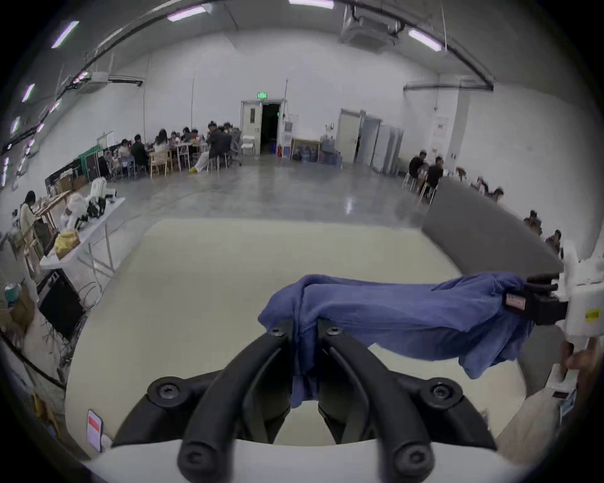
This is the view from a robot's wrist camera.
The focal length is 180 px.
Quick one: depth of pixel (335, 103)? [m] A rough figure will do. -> about 4.96 meters
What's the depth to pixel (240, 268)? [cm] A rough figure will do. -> about 74 centimeters
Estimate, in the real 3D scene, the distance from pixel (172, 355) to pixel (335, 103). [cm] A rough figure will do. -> about 707 centimeters
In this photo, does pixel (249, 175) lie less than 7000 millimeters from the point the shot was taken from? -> yes
